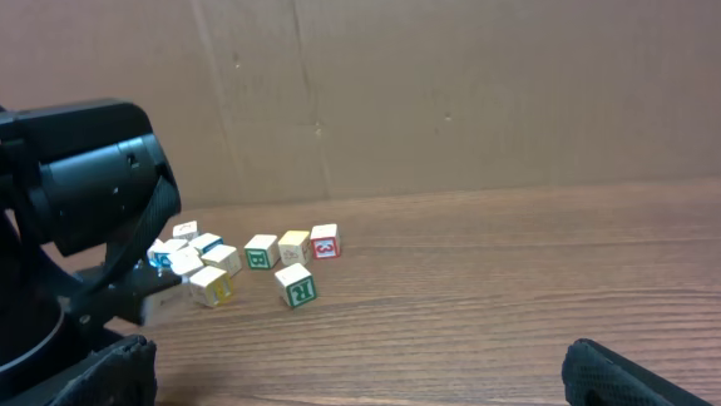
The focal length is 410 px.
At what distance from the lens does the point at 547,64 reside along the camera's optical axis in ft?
1.70

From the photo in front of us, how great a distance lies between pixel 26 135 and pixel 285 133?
1.461 feet

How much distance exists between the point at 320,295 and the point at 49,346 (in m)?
0.24

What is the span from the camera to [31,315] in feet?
0.68

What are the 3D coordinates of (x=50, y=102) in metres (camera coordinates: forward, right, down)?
(0.662, -0.497, -0.162)

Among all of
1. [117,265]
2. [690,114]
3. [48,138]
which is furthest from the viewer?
[690,114]

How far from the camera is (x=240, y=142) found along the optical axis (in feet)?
2.08

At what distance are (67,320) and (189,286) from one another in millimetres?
224

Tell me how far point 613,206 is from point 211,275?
493 mm

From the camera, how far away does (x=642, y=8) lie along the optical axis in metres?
0.48

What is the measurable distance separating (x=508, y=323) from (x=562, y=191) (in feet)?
0.97

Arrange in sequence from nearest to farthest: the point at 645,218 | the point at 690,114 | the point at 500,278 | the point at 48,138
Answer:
the point at 48,138 < the point at 500,278 < the point at 645,218 < the point at 690,114

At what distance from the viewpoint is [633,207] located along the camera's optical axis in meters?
0.50

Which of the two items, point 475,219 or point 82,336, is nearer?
point 82,336

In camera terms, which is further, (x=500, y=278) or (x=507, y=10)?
(x=507, y=10)

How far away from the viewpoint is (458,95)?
1.814 ft

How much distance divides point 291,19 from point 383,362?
0.45m

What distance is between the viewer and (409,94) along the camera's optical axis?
56.3 centimetres

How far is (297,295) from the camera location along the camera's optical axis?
1.345ft

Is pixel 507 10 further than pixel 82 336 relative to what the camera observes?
Yes

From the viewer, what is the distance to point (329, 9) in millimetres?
536

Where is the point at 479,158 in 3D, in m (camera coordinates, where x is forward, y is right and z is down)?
(0.583, 0.172, -0.064)

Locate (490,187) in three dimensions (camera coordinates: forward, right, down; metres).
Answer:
(0.598, 0.194, -0.023)
